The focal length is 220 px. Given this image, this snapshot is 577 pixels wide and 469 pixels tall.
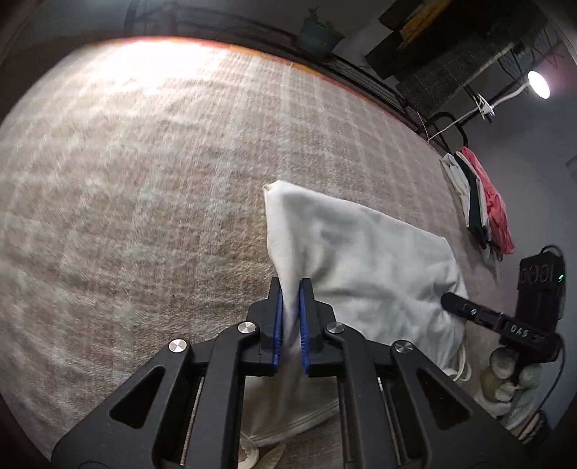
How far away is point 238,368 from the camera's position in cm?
6.0

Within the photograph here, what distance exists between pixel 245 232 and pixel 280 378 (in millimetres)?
98

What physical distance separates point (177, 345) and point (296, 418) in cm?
10.2

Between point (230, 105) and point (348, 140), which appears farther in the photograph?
point (348, 140)

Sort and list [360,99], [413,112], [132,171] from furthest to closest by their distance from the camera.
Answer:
[413,112] > [360,99] > [132,171]

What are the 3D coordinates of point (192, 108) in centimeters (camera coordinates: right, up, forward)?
(-8.8, 11.0, 16.7)

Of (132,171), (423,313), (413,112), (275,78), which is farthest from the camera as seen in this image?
(413,112)

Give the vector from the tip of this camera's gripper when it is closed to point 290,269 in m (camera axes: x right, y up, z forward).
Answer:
(0.001, 0.010, 0.003)

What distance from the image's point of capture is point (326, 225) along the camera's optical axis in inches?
6.54

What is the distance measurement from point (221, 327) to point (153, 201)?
0.09 meters

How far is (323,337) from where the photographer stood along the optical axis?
0.08 m

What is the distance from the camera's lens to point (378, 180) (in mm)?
234

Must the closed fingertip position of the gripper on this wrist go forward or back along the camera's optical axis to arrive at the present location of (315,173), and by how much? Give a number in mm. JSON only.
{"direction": "forward", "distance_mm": 62}

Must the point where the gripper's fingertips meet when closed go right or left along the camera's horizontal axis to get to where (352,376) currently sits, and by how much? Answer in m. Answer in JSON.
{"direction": "right", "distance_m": 0.020}

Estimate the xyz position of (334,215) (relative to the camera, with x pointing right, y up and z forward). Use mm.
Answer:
(36, 11, 170)

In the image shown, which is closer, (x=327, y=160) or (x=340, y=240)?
(x=340, y=240)

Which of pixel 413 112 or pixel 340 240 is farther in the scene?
pixel 413 112

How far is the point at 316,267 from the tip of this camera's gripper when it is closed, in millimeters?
27

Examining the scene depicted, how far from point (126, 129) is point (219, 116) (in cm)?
8.6

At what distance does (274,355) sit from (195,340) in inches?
2.51

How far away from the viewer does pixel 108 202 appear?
0.369 ft

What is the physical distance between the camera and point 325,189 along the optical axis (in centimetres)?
19.0

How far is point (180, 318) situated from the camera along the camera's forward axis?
10.8 cm

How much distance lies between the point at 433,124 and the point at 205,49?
1257 millimetres

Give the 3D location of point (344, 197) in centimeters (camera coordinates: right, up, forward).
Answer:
(5.1, 2.8, 19.6)

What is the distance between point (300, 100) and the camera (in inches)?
9.33

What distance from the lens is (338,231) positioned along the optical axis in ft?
0.56
